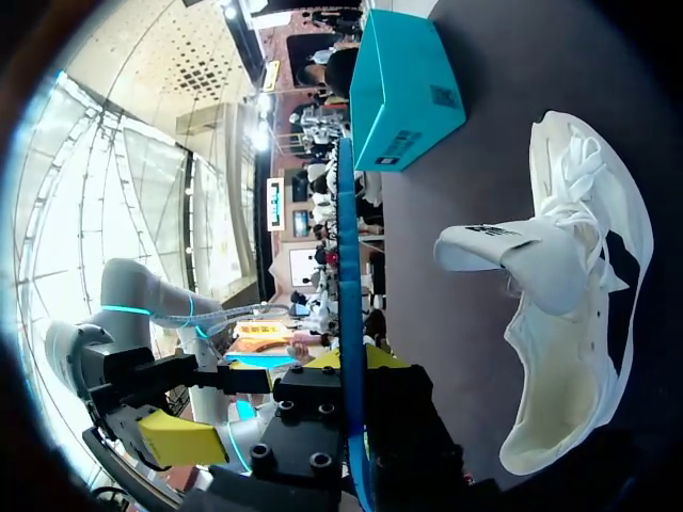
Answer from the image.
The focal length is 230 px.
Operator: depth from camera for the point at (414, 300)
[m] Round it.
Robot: 0.60 metres.
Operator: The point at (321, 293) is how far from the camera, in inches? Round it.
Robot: 116 inches.
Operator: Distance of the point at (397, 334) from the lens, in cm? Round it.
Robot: 77 centimetres.
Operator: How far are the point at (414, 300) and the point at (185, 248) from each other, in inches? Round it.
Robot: 239 inches.
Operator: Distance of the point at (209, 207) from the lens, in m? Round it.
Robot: 5.17 metres.
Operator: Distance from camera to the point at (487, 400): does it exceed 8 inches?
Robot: Yes.
